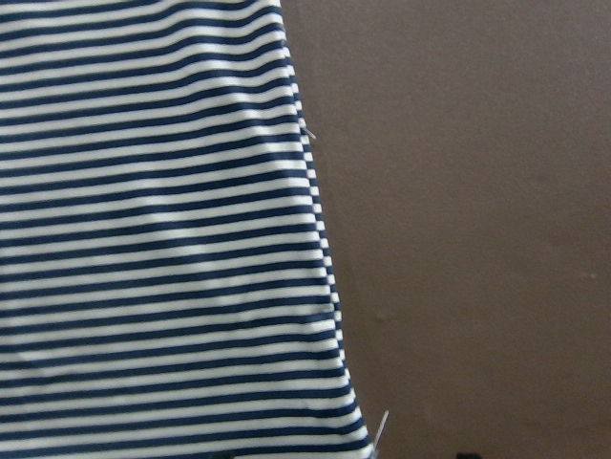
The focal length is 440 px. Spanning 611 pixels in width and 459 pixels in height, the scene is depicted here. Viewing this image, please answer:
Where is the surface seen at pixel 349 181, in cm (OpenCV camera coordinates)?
(1.5, -1.7, 15.7)

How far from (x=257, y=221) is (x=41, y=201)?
0.254ft

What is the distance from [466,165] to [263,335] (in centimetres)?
9.3

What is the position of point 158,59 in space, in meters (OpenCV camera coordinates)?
(-0.054, -0.061, 0.159)

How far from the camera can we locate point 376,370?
0.153m

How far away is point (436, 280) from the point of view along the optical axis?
15.5 centimetres

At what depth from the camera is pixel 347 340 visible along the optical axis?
154mm

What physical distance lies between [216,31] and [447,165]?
96mm

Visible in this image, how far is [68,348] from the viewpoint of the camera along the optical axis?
0.153 metres

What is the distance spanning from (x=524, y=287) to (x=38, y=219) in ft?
0.568

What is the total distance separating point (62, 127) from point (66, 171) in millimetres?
16

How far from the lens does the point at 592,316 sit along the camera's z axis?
0.503ft

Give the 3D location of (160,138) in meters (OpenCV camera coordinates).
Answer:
(-0.052, -0.032, 0.157)

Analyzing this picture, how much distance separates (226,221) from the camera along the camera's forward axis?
15.5 cm

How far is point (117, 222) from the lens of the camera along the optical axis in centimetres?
15.6

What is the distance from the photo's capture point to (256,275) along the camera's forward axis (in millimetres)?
153

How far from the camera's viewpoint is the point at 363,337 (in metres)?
0.154

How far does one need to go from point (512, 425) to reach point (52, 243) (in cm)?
17.2
